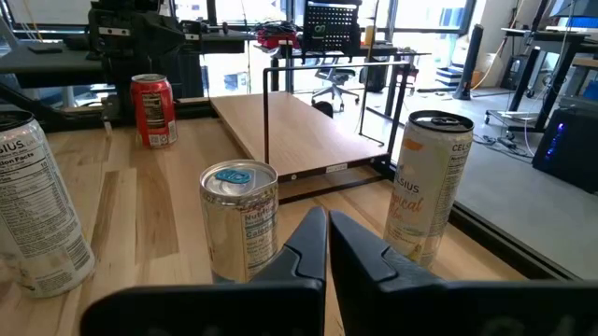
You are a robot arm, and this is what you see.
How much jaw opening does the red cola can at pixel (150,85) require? 6.0 cm.
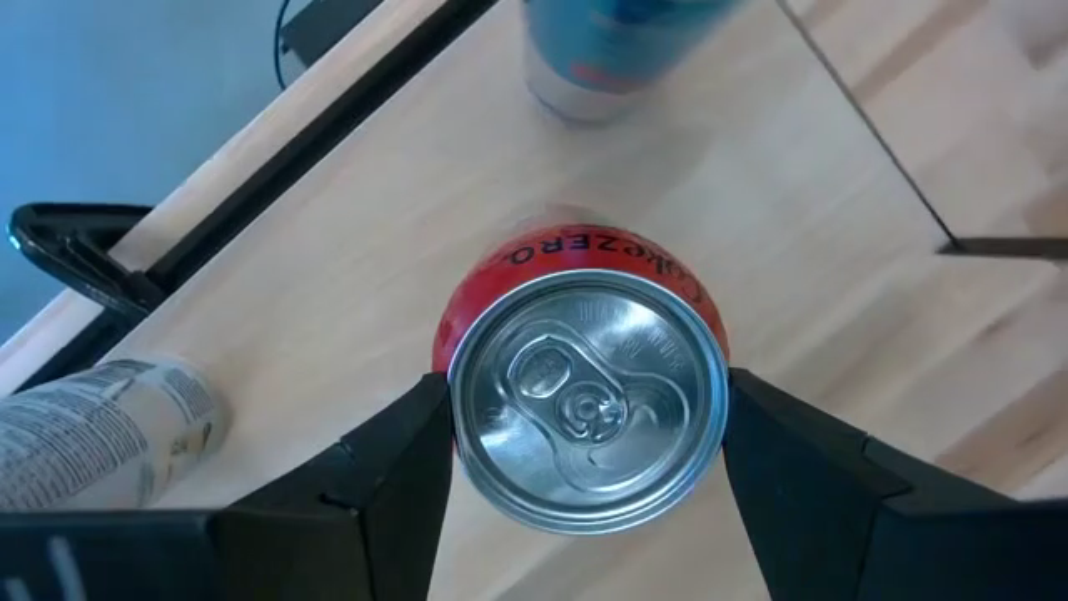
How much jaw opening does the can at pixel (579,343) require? 5.0 cm.
